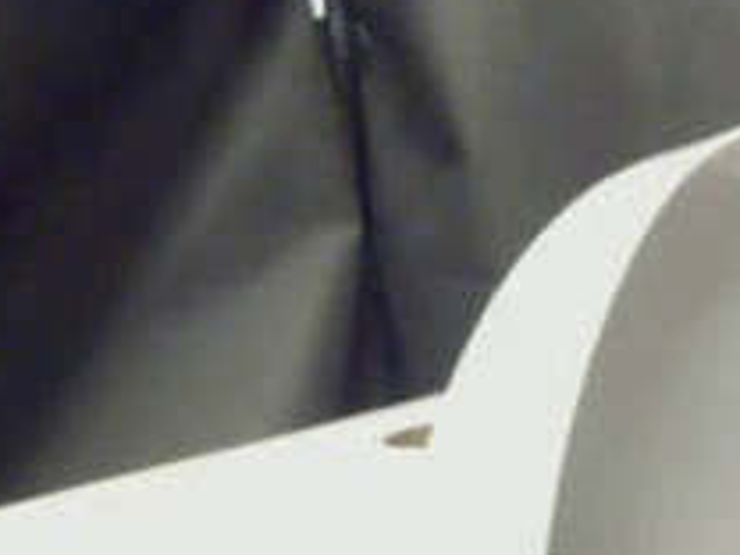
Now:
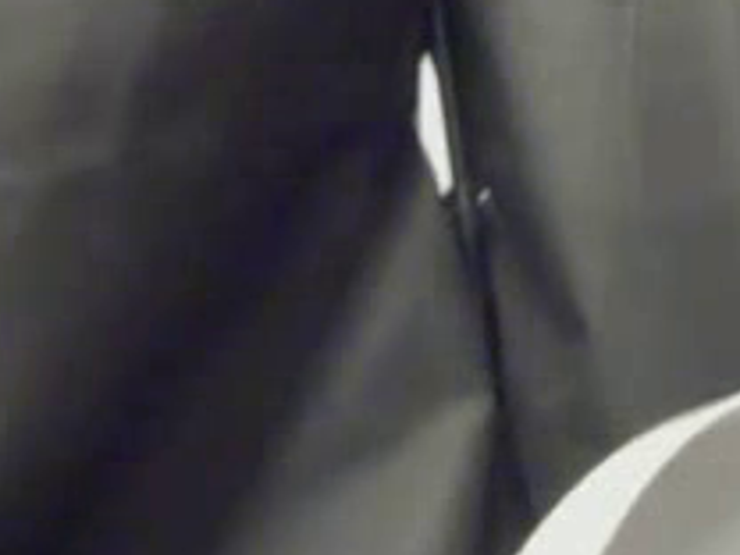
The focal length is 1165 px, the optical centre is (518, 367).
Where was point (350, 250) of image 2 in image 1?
[218, 71]
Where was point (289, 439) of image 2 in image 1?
[140, 264]
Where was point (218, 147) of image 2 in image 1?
out of view
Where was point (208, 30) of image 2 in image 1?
out of view
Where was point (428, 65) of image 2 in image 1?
out of view
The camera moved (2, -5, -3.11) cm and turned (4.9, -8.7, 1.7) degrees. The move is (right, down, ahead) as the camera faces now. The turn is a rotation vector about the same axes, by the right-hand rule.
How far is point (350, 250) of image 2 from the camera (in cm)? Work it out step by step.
In image 1: (218, 71)
Lens distortion: too large to triangulate
Depth: about 65.6 cm
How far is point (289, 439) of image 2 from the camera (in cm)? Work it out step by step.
In image 1: (140, 264)
Lens distortion: too large to triangulate
Depth: about 60.9 cm
